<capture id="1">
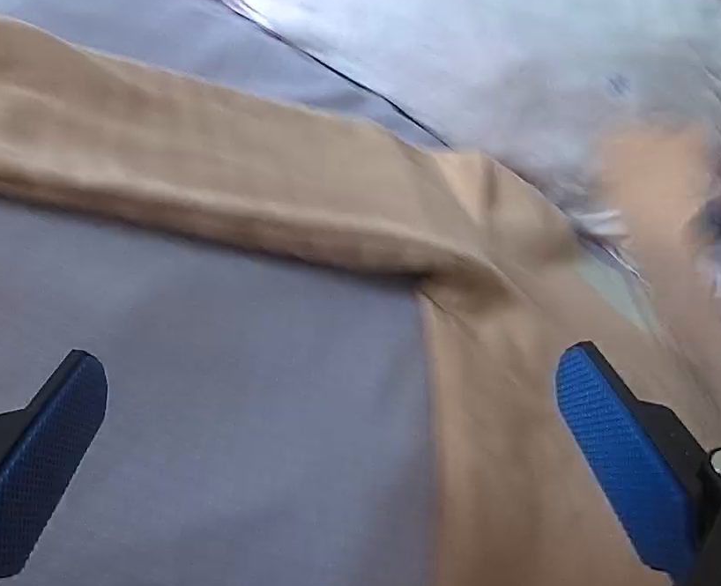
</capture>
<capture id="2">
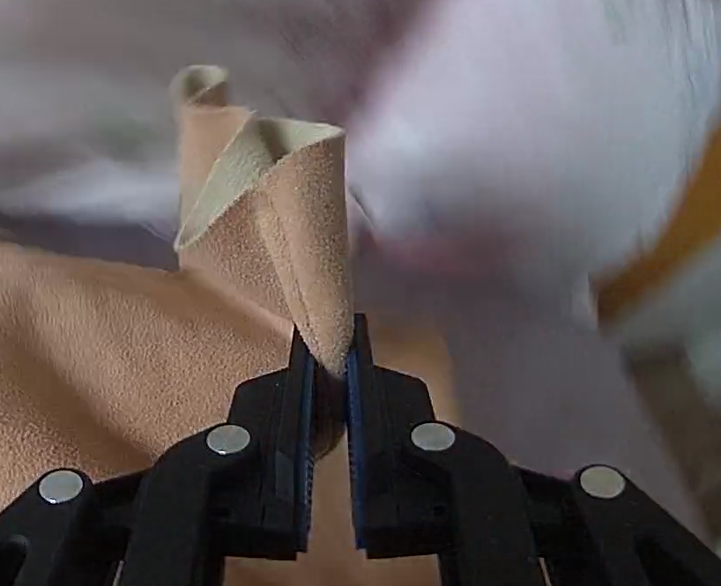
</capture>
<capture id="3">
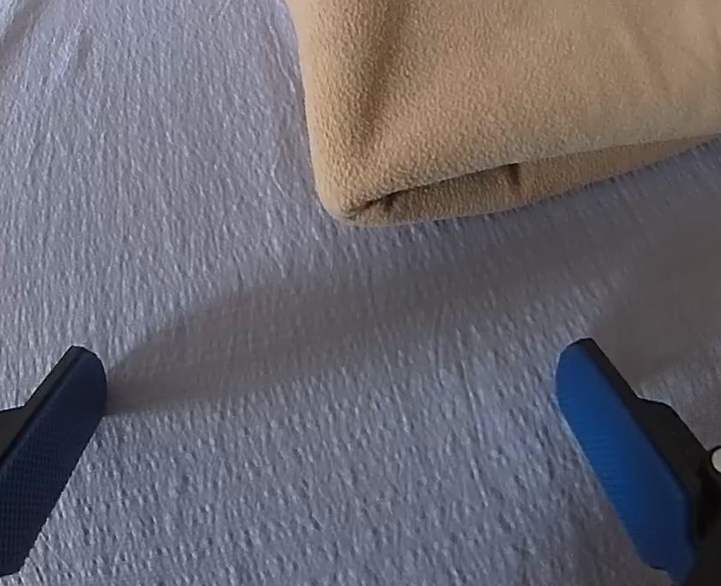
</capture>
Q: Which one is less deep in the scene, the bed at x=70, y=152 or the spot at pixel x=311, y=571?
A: the spot at pixel x=311, y=571
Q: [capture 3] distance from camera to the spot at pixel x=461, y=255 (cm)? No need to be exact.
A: about 13 centimetres
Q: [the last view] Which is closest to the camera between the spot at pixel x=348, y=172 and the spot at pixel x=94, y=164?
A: the spot at pixel x=348, y=172
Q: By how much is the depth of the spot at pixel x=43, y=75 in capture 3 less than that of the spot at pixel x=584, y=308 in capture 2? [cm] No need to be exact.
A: 43 centimetres
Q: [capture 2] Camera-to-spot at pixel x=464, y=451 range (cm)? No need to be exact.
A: about 8 centimetres
